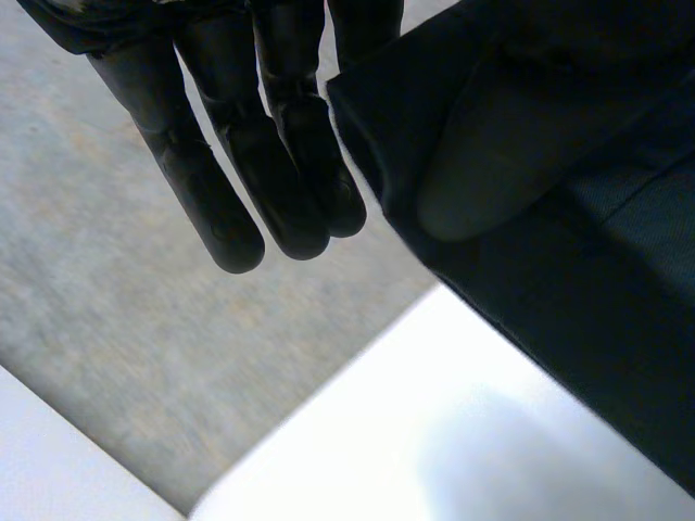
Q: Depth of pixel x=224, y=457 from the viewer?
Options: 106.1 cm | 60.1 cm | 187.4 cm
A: 60.1 cm
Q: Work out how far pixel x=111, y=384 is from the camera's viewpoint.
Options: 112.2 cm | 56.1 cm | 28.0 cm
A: 56.1 cm
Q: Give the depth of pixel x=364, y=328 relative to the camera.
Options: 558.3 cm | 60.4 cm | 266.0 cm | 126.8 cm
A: 60.4 cm
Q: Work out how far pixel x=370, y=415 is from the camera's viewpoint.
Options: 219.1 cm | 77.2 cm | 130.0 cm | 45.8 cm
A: 45.8 cm
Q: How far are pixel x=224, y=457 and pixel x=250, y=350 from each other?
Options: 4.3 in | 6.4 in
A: 6.4 in
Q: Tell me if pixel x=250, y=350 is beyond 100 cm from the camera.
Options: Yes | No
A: No
